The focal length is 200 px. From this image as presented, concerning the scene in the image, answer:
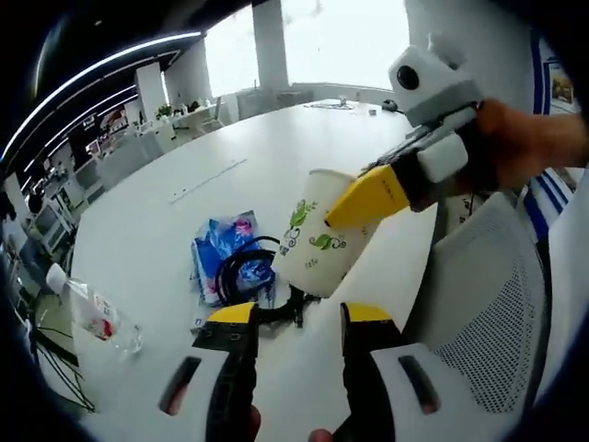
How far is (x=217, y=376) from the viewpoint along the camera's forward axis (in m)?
0.04

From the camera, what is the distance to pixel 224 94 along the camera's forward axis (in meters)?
3.38

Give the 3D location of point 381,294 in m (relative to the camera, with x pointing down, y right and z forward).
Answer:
(0.103, 0.113, 0.241)

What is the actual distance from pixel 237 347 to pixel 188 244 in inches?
13.14

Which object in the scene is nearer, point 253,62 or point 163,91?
point 253,62

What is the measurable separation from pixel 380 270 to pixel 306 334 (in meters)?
0.14

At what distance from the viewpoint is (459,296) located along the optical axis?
183 mm

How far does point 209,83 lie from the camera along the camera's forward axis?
3.38 meters

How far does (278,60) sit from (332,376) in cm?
338.7

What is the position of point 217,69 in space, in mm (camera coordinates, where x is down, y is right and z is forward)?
(-3293, -1819, 3008)

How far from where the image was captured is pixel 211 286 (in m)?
0.24

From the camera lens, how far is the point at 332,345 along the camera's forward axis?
19.5 centimetres

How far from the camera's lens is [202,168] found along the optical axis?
59.9cm

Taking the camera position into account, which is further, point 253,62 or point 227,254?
point 253,62

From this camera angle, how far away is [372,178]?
9.9cm

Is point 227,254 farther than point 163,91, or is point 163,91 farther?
point 163,91

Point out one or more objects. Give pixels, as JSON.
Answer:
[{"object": "grey mesh chair", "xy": [488, 313]}]

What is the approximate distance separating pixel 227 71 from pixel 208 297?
14.409ft
